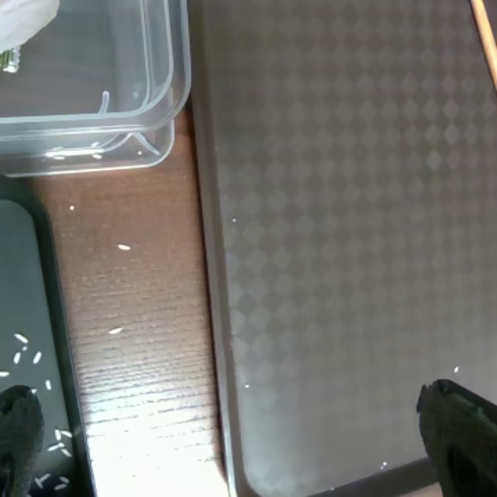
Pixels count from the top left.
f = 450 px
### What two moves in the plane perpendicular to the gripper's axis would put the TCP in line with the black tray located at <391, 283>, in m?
0.114 m right; 0.086 m down

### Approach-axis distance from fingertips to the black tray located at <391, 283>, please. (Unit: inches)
7.8 in

